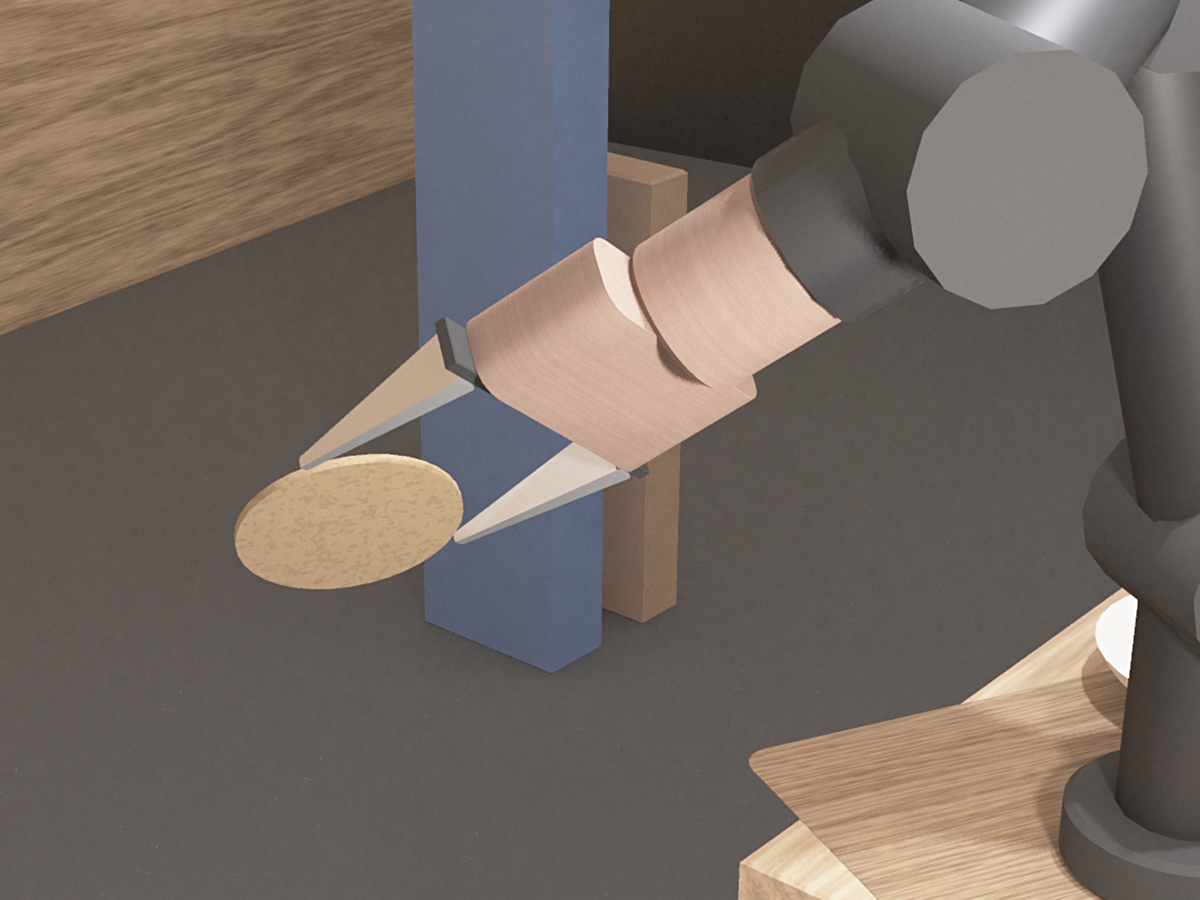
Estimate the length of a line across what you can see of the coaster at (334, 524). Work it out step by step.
Actual size ~ 9.6 cm
Edges: (235, 544), (461, 499)
Size in the image = sqrt((461 - 235)**2 + (544 - 499)**2) = 230 px
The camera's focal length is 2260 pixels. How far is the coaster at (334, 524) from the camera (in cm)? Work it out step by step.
Depth = focal length * actual size / size in the image = 2260 * 9.6 / 230 = 94.3 cm
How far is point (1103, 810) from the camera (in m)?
1.153
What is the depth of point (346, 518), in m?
0.947
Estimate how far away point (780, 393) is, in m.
3.735
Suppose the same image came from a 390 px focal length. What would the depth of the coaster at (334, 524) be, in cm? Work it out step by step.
Depth = focal length * actual size / size in the image = 390 * 9.6 / 230 = 16.3 cm
